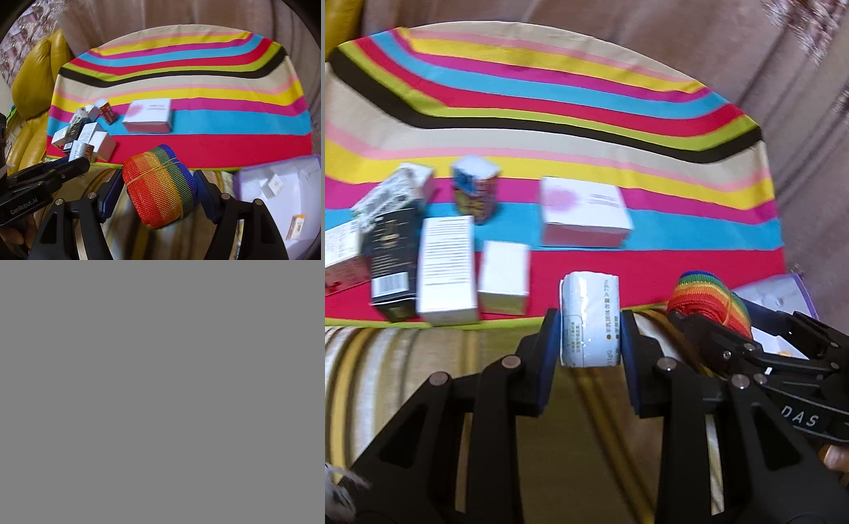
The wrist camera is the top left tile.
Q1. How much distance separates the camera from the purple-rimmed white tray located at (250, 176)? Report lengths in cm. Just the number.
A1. 14.4

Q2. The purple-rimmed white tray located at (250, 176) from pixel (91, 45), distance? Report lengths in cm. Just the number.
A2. 84.0

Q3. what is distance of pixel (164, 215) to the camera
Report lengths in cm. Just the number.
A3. 7.2

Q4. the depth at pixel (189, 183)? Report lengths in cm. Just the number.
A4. 8.7

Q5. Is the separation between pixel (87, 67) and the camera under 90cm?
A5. Yep.

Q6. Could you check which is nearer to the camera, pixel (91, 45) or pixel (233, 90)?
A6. pixel (233, 90)

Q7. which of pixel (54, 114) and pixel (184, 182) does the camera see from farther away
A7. pixel (54, 114)

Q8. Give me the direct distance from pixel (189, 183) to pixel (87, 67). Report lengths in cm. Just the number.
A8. 57.8

